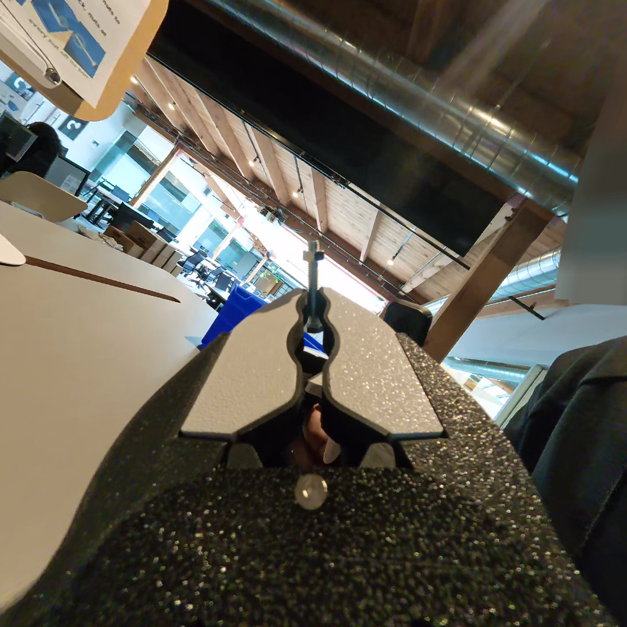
Estimate the camera's range to the bolt @ (313, 275).

12.1 centimetres

Can you tell how much farther the camera is from point (566, 418) than from point (473, 454)?

19.5 centimetres

Depth estimate for point (203, 40), please.

253.6 centimetres

Say how far the bolt @ (313, 275) is from point (566, 418).

30.4 centimetres

Which of these is closer to the viewer: point (343, 399) or point (316, 423)?

point (343, 399)

Seen from the camera, which is farther off, point (294, 148) or point (481, 160)?

point (294, 148)

What's the distance between point (473, 454) and point (481, 160)?

196.2 centimetres

What is the distance between point (343, 399) and point (316, 423), measured point to point?

16.7 centimetres

